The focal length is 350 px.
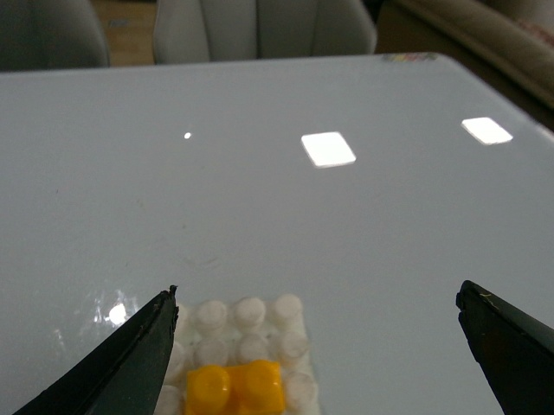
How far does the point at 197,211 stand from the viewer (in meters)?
0.38

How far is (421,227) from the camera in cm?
40.3

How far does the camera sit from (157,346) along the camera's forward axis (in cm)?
8.6

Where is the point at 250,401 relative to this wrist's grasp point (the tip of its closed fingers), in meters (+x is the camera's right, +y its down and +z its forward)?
(-0.025, 0.096, 0.111)

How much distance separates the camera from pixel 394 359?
0.29 meters

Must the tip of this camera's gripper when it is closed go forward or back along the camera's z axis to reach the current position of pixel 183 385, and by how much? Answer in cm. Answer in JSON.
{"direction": "forward", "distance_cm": 13.9}

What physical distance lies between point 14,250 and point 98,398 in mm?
340

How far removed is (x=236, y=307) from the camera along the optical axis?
11.14 inches

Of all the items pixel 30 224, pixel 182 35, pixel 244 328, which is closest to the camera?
pixel 244 328

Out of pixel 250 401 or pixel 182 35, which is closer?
pixel 250 401

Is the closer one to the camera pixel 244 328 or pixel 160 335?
pixel 160 335

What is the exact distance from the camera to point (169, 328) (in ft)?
0.31

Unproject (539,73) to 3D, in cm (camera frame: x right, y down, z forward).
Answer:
(83.7, -44.6, 109.4)

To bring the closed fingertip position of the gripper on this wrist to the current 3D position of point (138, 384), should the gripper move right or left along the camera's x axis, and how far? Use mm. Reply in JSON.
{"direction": "left", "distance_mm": 40}

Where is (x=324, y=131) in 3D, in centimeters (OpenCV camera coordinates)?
(6.9, -12.0, 51.2)

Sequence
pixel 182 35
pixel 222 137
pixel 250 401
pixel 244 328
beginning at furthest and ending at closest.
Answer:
1. pixel 182 35
2. pixel 222 137
3. pixel 244 328
4. pixel 250 401

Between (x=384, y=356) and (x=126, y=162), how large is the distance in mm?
357

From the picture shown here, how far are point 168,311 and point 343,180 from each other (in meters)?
0.38

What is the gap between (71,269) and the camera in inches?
12.53

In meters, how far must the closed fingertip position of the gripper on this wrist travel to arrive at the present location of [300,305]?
0.20

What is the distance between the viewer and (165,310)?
91 mm

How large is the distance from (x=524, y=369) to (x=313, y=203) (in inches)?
13.24

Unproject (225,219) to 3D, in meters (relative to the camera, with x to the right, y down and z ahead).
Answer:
(-0.057, 0.007, 0.379)

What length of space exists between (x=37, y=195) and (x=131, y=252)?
13.5 centimetres

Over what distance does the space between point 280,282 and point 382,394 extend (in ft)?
0.42

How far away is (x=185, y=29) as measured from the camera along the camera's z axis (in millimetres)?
677
